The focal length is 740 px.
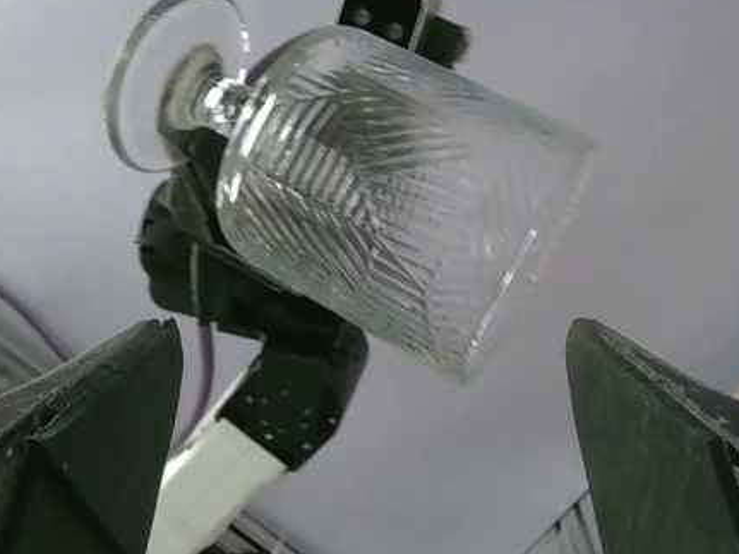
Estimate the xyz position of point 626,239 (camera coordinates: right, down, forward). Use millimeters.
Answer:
(251, -37, 717)

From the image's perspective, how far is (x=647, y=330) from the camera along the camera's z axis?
740 mm

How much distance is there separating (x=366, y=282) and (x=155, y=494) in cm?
6.1

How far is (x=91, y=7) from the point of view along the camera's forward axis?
0.707 meters

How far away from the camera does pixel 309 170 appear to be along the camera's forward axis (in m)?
0.163

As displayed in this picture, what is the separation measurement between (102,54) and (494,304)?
2.194ft

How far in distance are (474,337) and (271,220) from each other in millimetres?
54

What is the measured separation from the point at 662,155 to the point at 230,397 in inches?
18.97

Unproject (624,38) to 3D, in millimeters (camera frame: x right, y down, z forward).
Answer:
(237, -220, 667)

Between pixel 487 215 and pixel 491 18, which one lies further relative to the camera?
pixel 491 18

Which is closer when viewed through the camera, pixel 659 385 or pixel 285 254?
pixel 659 385

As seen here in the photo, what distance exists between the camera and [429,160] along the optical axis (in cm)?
15.3

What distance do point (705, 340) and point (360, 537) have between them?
422 millimetres

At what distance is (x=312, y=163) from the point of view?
163 millimetres

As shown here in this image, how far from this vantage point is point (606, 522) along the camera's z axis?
125mm

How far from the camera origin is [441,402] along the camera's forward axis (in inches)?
30.68

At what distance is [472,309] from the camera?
159 millimetres

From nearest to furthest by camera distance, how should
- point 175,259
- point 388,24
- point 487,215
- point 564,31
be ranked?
1. point 487,215
2. point 388,24
3. point 175,259
4. point 564,31

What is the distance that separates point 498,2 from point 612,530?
0.627 meters

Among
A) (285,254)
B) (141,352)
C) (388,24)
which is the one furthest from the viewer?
(388,24)

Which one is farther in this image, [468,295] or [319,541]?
[319,541]

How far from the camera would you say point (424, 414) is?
784 mm

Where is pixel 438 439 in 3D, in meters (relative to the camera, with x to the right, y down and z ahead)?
(0.073, 0.171, 0.791)
